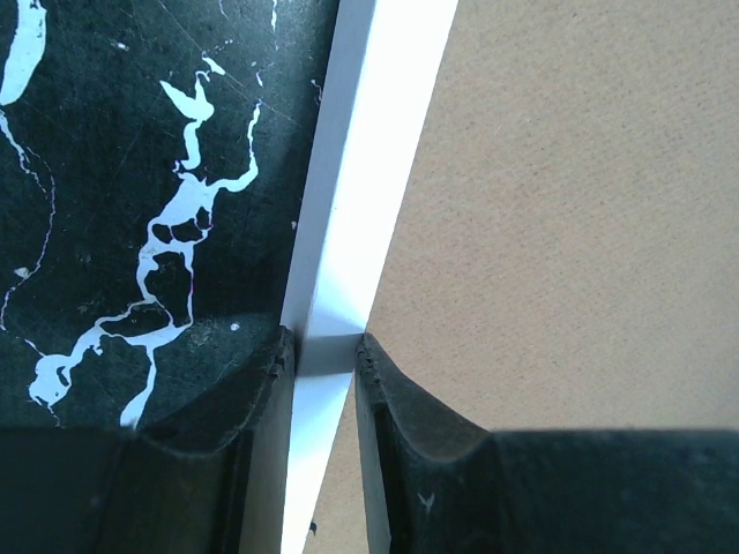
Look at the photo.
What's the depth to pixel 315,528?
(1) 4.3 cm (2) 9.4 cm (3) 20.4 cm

(3) 20.4 cm

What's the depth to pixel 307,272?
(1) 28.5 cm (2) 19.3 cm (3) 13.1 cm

(3) 13.1 cm

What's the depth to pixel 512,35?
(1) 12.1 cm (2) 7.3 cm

(1) 12.1 cm

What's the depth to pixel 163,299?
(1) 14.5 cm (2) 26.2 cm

(1) 14.5 cm

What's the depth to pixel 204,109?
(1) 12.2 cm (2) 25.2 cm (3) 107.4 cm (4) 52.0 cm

(1) 12.2 cm

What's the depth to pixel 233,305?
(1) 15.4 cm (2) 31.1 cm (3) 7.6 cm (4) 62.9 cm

(1) 15.4 cm

